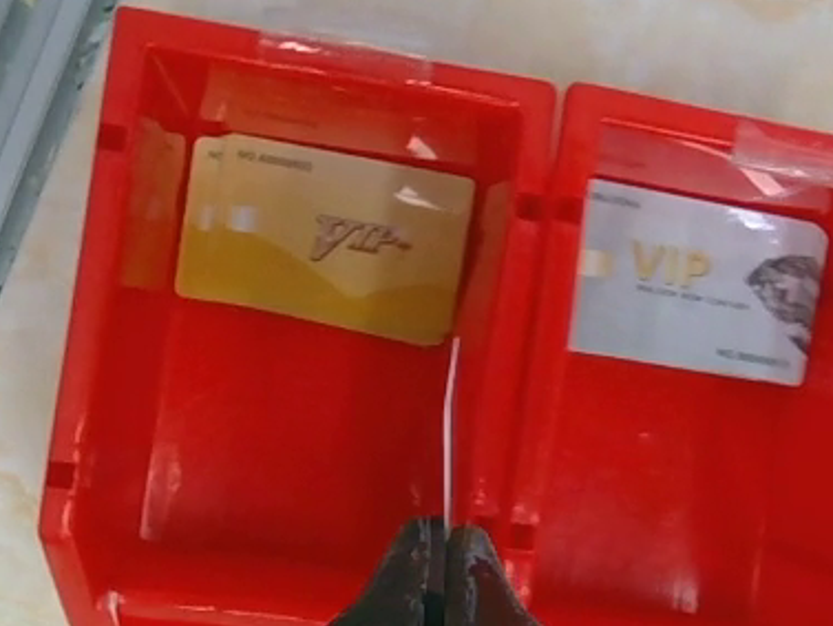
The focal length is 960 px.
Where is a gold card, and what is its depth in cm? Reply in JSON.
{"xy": [319, 228], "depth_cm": 32.1}
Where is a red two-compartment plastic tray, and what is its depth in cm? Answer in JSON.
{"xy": [697, 503], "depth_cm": 34.1}
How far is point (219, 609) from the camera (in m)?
0.290
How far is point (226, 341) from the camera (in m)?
0.328
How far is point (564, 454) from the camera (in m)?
0.336
